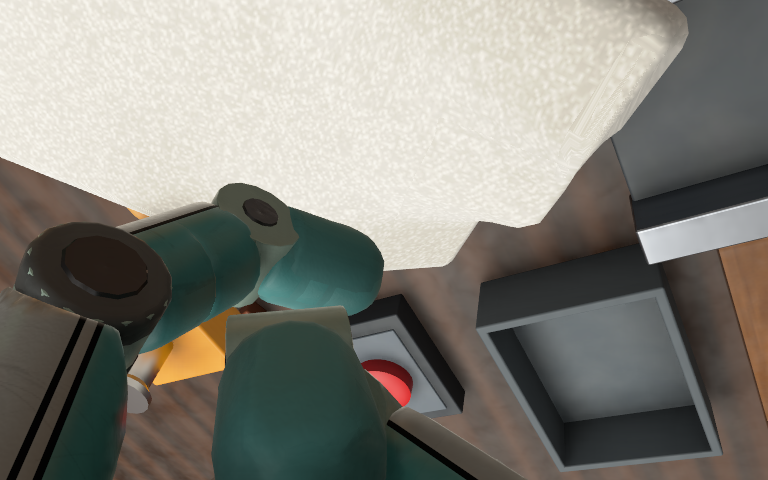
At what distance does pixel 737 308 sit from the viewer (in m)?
1.462

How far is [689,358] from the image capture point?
0.464 metres

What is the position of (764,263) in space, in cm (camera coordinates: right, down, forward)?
(83.7, 5.2, 137.2)

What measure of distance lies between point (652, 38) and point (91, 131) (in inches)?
11.35

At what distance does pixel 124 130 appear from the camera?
0.345m

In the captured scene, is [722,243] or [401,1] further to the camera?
[722,243]

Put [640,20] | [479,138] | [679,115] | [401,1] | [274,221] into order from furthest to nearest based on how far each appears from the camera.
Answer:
[679,115]
[479,138]
[401,1]
[640,20]
[274,221]

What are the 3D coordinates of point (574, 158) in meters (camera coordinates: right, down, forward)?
(0.084, -0.036, 0.275)

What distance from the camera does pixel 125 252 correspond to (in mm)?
82

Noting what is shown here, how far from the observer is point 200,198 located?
0.367 metres

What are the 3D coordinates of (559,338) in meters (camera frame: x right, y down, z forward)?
(0.153, 0.086, 0.543)

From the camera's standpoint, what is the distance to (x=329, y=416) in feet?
0.195

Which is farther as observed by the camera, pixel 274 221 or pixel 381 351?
pixel 381 351

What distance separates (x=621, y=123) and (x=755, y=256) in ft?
4.298

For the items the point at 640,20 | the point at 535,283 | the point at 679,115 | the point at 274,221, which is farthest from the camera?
the point at 535,283

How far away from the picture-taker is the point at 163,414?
0.761 meters

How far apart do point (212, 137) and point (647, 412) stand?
1.528 feet

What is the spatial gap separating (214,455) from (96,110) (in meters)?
0.324

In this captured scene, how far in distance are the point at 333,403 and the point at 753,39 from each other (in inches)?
13.26

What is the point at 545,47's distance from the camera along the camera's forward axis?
249 millimetres

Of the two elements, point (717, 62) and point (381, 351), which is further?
point (381, 351)

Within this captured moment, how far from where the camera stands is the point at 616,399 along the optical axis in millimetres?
577

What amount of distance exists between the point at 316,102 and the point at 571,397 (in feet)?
1.329
